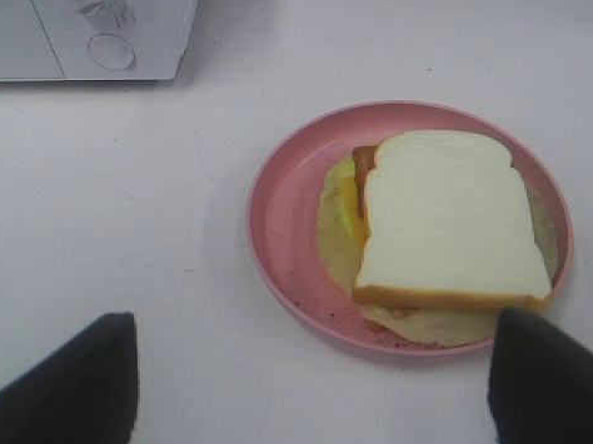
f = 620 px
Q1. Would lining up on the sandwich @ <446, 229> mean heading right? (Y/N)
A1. Y

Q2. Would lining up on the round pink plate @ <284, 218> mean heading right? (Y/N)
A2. N

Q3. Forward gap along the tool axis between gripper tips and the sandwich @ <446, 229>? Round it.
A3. Around 24 cm forward.

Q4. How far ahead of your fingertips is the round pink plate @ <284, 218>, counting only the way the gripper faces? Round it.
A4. 31 cm along the approach axis.

